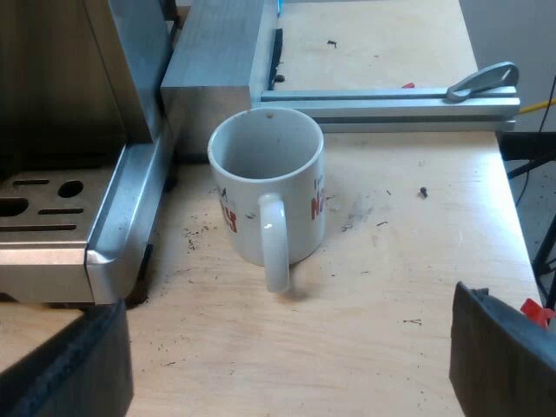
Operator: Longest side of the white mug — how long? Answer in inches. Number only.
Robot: 5.5
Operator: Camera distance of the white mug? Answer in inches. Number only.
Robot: 13.9
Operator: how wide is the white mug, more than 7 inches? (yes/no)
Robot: no
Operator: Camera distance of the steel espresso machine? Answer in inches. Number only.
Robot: 15.2
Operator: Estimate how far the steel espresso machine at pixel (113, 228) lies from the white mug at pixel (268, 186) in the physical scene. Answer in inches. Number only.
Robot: 4.8
